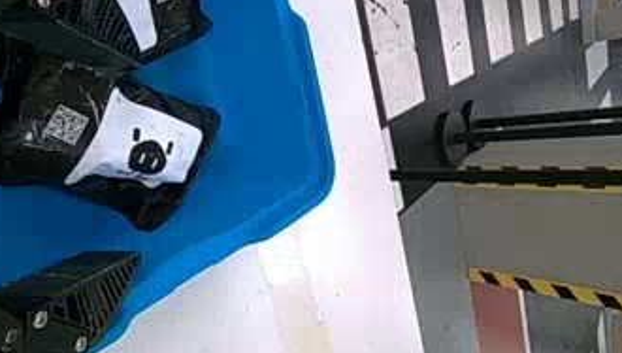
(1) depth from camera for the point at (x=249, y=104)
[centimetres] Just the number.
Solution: 27.7
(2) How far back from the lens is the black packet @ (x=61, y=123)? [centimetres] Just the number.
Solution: 16.3
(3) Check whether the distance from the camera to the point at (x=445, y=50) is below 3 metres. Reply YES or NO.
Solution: YES
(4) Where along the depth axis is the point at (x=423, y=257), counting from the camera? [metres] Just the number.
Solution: 2.170
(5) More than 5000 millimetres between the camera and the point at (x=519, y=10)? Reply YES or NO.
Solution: NO
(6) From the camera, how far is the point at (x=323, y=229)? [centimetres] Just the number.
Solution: 38.8
